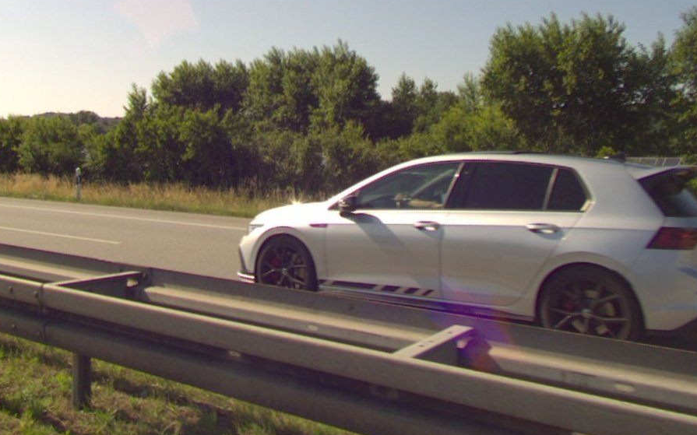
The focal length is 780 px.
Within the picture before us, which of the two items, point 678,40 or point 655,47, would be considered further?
point 655,47

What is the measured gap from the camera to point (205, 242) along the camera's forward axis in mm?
12872

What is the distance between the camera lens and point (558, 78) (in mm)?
76031

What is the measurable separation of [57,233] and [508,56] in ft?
224

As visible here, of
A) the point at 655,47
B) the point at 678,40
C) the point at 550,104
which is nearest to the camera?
the point at 678,40

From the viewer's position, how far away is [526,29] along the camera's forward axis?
80.5 metres

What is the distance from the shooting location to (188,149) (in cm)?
3216

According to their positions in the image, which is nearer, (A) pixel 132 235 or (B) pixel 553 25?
(A) pixel 132 235

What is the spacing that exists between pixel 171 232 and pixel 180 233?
415 mm

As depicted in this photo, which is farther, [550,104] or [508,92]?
[550,104]

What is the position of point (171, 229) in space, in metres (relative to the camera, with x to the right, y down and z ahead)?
(-3.49, 0.25, 15.04)

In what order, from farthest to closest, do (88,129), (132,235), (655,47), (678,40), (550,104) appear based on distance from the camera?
(550,104), (655,47), (678,40), (88,129), (132,235)

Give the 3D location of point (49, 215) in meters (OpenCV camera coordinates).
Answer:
(-7.04, 0.03, 17.53)

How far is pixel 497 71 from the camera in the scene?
257 ft

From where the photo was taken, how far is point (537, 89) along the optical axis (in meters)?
79.8

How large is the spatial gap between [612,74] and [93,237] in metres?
71.6

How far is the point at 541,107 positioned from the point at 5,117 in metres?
50.7

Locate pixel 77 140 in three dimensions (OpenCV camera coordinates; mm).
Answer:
(-14860, -3969, 40781)

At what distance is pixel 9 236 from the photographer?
12.6 metres

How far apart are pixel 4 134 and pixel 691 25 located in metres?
57.8

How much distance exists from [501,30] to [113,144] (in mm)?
51350

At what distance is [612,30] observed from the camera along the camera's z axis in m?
76.7

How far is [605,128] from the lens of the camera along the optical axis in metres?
75.5
